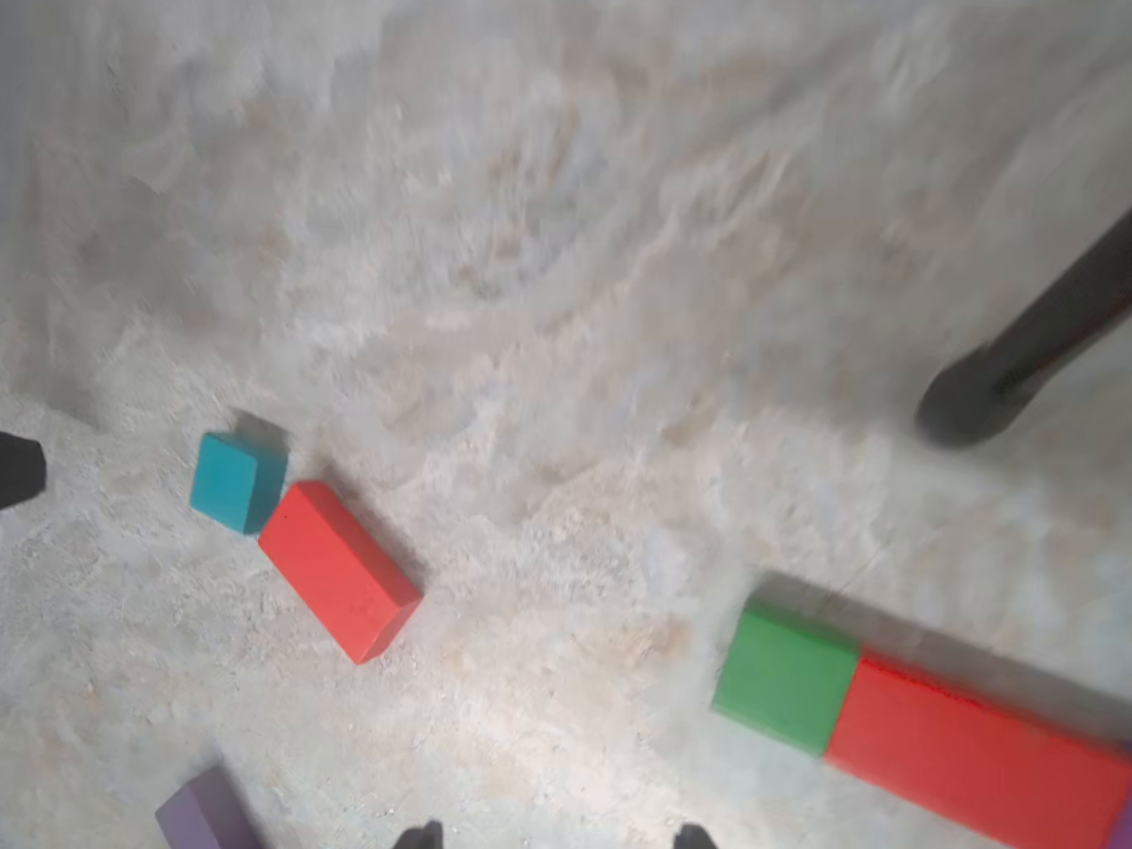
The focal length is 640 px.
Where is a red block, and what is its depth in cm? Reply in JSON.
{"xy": [321, 547], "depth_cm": 23.5}
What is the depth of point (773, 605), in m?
0.189
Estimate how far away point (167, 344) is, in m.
0.287
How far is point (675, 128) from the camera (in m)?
0.195
